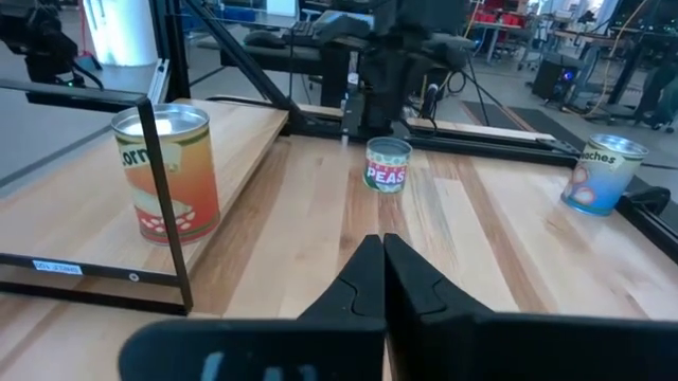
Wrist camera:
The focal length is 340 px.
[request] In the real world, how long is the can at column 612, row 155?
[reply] Around 11.2 cm, longest side.
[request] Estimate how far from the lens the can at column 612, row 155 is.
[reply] 44.4 cm, roughly.
